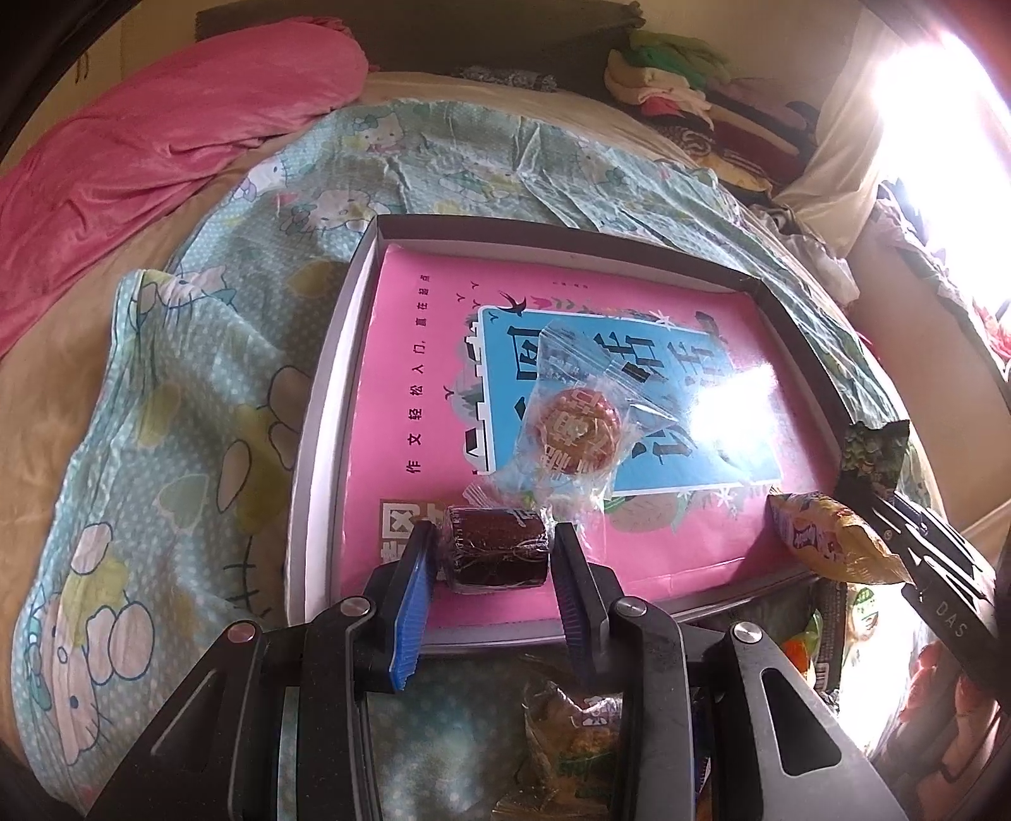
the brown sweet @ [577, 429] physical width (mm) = 31
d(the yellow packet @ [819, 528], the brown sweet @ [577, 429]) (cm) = 11.5
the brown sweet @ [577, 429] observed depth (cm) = 13.9
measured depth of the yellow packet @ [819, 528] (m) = 0.118
